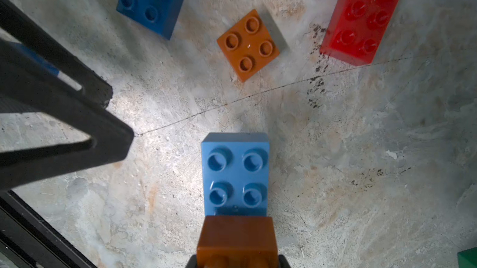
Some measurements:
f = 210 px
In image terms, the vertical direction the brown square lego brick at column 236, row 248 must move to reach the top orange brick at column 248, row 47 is up.
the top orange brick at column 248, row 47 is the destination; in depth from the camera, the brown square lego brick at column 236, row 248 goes farther
